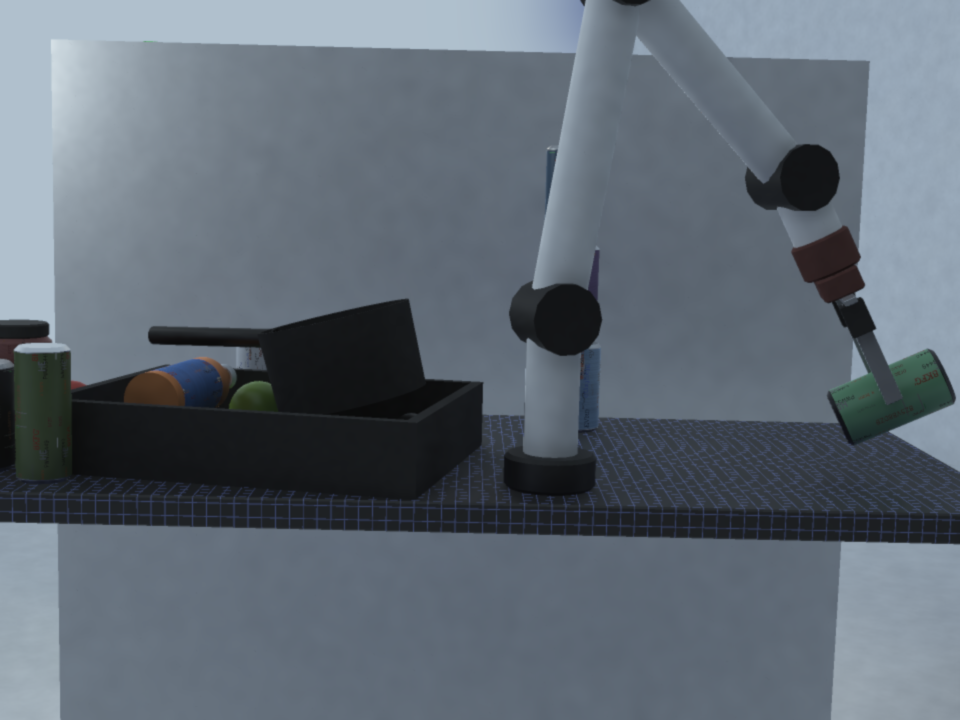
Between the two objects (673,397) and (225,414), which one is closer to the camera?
(225,414)

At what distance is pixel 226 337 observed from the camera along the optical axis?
5.002 feet

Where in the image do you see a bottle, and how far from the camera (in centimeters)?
[183,384], 137.7 centimeters

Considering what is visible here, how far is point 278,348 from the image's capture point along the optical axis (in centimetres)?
141.2

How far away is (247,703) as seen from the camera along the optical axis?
6.603 ft

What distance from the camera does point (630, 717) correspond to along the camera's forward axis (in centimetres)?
201.9

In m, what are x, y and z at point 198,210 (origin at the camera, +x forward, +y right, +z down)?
(1.923, -0.404, -0.214)

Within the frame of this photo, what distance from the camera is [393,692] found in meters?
2.012

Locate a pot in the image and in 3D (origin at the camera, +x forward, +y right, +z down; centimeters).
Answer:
(325, 356), at (139.1, -16.0, -0.4)

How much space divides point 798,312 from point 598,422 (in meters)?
0.427

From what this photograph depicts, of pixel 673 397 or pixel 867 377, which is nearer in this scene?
pixel 867 377

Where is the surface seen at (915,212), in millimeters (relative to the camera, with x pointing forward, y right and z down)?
(5147, 1672, -566)

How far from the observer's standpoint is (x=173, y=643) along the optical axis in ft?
6.563

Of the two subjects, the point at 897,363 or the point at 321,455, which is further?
the point at 897,363

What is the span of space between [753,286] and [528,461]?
74.5cm

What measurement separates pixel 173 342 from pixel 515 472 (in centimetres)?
47.6

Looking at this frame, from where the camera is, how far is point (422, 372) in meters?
1.467

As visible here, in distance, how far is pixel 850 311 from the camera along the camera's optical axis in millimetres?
1401

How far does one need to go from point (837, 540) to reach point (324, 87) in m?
1.007
